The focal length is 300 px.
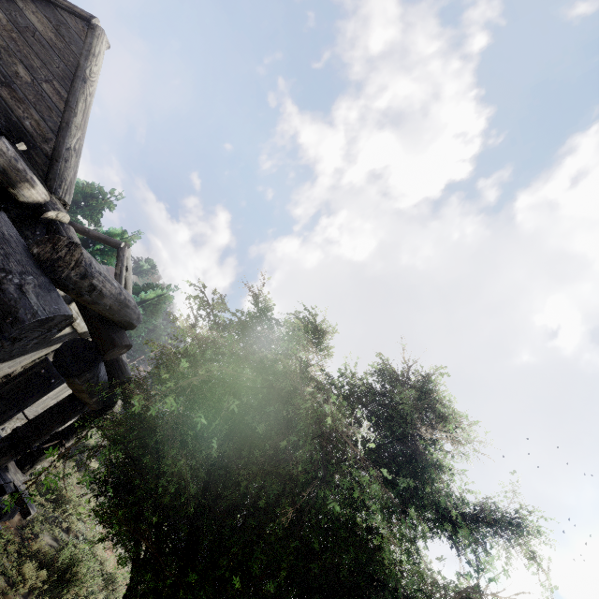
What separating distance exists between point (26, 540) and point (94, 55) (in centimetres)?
1344

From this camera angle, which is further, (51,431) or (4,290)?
(51,431)

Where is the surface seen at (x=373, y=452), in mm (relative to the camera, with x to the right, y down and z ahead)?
(1148, 2361, 4621)

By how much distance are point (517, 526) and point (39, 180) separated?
9.65 m

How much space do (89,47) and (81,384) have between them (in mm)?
7304

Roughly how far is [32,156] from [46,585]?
10.9m

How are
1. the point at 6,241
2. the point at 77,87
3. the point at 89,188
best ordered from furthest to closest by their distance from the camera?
the point at 89,188 → the point at 77,87 → the point at 6,241

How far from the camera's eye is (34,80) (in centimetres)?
580

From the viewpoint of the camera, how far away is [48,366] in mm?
4000

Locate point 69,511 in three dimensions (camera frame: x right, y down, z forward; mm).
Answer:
(-8871, 8184, 11562)

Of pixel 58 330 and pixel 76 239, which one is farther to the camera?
pixel 76 239

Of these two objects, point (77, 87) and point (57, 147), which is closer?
point (57, 147)

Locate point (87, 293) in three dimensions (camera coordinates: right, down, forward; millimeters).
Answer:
(-2241, -64, 3166)

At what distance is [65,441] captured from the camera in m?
7.17

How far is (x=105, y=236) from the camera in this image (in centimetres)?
1434

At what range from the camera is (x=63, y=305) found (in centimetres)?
256

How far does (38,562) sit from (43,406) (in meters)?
4.51

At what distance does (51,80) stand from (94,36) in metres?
1.85

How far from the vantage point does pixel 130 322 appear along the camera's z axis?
470 centimetres

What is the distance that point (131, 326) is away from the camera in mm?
4812

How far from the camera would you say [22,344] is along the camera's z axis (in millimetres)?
2428

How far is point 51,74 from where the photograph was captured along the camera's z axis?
600cm

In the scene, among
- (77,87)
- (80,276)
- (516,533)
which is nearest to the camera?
(80,276)
